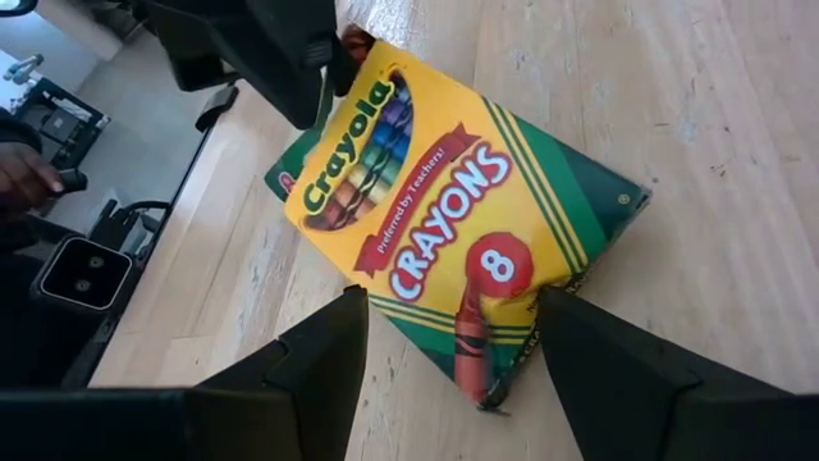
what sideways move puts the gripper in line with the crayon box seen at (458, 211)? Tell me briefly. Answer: About 3 millimeters right.
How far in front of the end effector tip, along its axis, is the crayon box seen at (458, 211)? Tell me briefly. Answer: 17 millimeters along the approach axis.
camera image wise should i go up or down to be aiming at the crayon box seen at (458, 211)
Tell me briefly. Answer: It's up.
